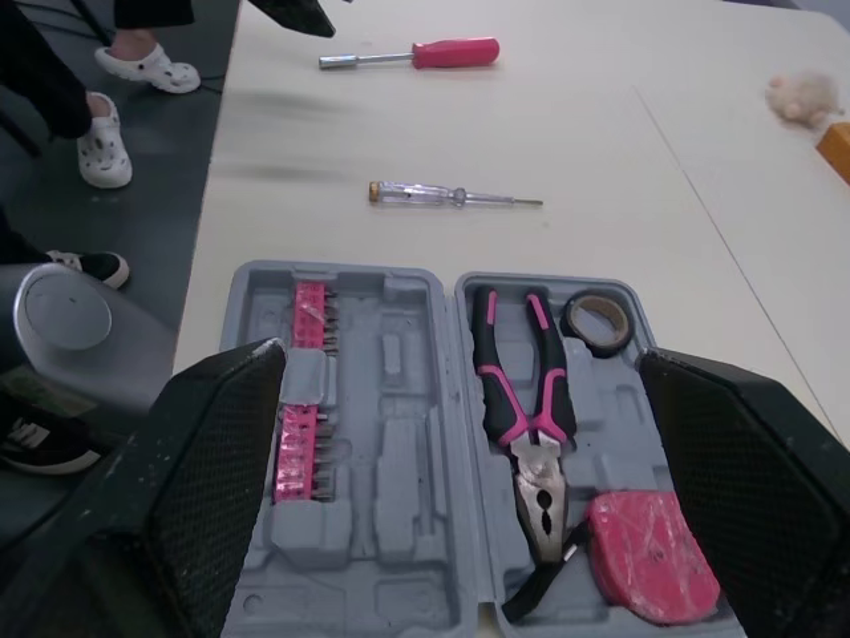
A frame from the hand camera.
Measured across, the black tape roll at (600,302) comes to 1.7 inches.
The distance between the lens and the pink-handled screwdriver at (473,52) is 19.1 inches.
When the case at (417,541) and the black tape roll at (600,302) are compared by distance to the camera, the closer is the case.
